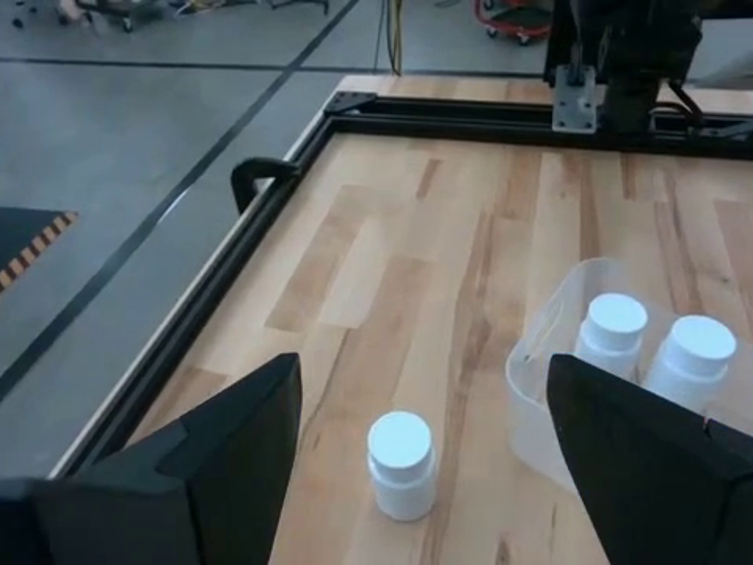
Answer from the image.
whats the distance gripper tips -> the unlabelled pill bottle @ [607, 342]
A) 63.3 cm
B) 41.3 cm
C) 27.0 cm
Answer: C
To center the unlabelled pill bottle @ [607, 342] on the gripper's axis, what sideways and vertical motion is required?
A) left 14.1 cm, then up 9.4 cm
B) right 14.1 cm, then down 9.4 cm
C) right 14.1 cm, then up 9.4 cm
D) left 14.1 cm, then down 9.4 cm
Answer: B
